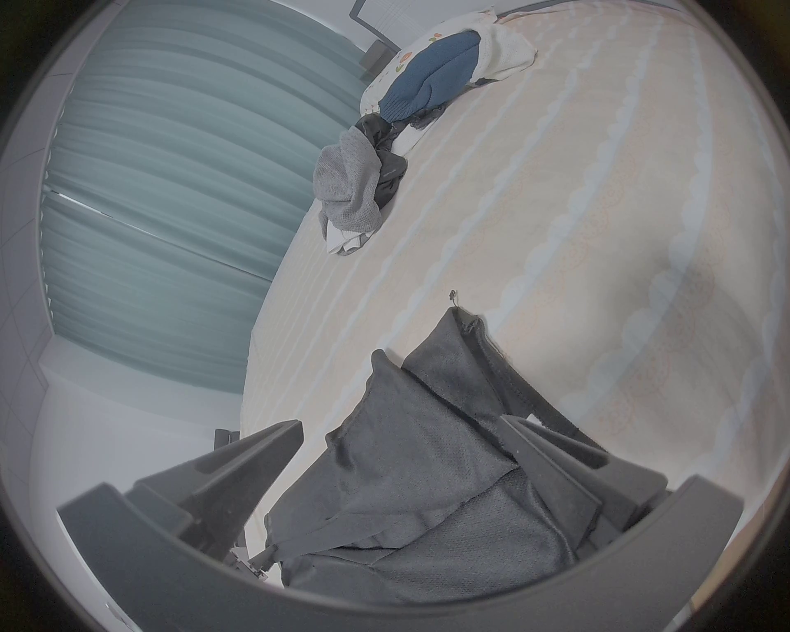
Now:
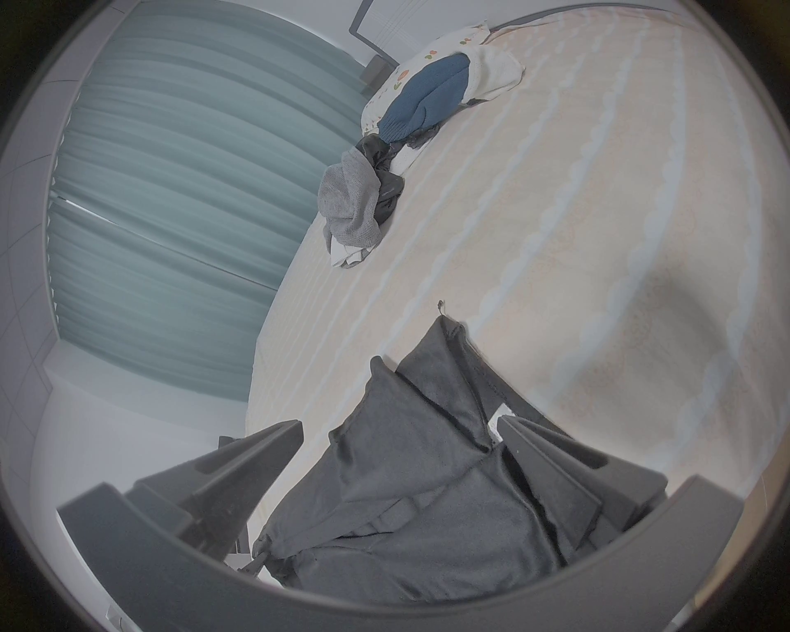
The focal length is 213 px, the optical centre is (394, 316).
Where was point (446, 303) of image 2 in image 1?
[459, 293]
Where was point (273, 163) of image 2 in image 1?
[268, 150]
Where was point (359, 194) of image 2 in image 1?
[358, 174]
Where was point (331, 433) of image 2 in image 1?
[328, 436]
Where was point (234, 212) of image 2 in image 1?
[228, 201]
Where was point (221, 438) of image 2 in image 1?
[217, 431]
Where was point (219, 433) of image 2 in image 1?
[215, 426]
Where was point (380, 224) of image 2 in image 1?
[381, 207]
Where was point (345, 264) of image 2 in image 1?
[341, 251]
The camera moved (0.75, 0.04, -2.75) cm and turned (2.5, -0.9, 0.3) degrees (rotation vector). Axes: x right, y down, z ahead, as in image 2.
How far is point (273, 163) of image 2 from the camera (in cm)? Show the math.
Same point in image 1: (268, 150)
Lens distortion: too large to triangulate
Depth by eye ≈ 104.5 cm
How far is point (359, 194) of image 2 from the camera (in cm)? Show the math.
Same point in image 1: (358, 174)
Lens distortion: too large to triangulate
Depth by eye ≈ 30.8 cm
